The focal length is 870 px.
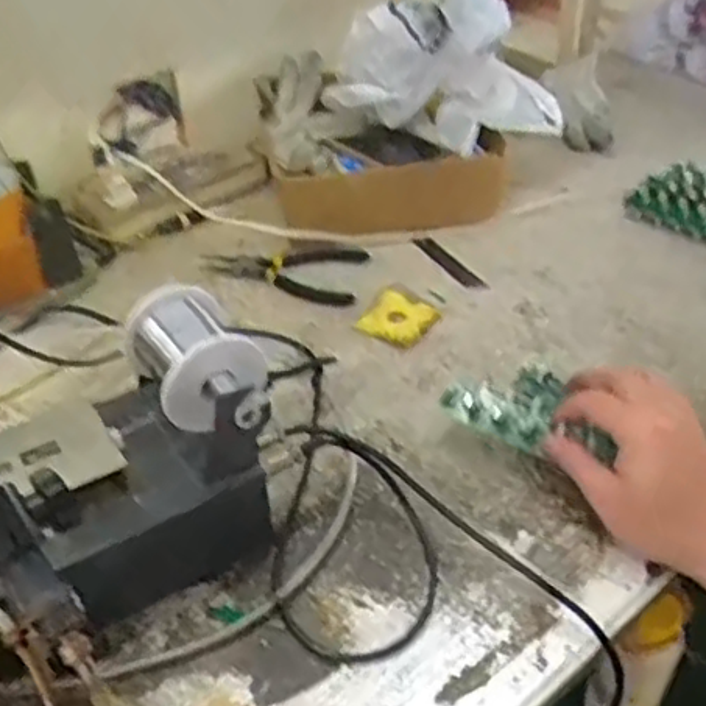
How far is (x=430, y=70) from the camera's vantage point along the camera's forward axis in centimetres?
79.9

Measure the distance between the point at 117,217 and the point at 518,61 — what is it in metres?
0.489

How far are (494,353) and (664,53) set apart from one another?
21.41 inches

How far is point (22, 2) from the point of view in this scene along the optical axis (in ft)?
2.709

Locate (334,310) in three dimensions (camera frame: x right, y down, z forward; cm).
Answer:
(-1.5, -3.4, 70.8)

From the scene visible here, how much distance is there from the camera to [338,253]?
2.457 feet

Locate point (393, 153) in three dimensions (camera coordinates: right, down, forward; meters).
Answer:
(0.039, -0.191, 0.833)

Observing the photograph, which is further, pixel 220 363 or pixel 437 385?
pixel 437 385

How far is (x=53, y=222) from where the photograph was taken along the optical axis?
70.2cm

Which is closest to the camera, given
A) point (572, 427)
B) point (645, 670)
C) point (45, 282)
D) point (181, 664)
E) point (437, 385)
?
point (181, 664)

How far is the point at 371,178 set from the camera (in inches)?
30.85

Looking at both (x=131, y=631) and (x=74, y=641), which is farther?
(x=131, y=631)

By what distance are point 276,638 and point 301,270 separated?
34.1cm

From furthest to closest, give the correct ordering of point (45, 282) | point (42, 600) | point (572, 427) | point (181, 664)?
point (45, 282) → point (572, 427) → point (181, 664) → point (42, 600)

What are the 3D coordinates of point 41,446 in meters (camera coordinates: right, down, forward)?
(-0.174, 0.052, 0.481)

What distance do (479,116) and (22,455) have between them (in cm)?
53.0

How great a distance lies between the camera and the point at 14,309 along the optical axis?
71.3 centimetres

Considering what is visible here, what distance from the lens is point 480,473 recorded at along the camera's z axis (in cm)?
57.8

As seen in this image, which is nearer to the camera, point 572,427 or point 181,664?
point 181,664

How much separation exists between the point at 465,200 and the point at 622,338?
0.212 m

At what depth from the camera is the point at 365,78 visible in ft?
2.705

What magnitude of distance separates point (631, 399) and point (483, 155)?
32.2 cm

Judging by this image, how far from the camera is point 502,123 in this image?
31.71 inches
